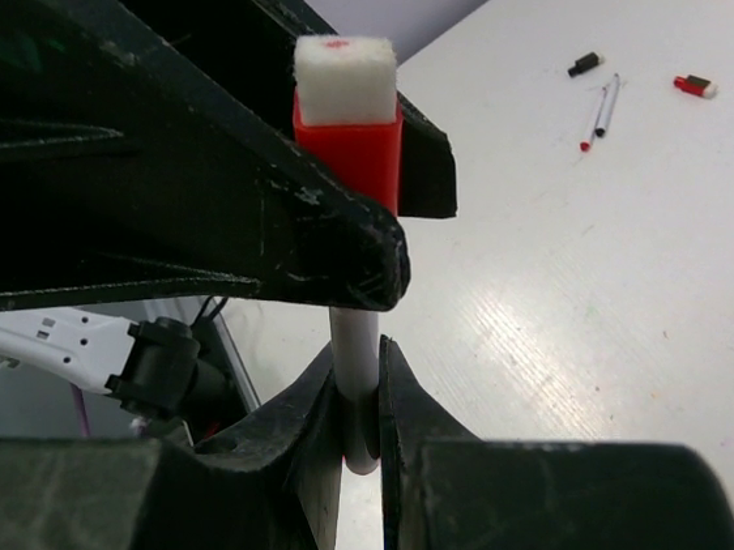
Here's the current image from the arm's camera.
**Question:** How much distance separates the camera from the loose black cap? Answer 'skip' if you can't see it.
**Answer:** ~59.1 cm

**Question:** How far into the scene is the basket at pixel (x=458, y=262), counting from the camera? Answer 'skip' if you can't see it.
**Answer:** skip

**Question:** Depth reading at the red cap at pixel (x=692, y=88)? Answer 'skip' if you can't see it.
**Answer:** ~52.7 cm

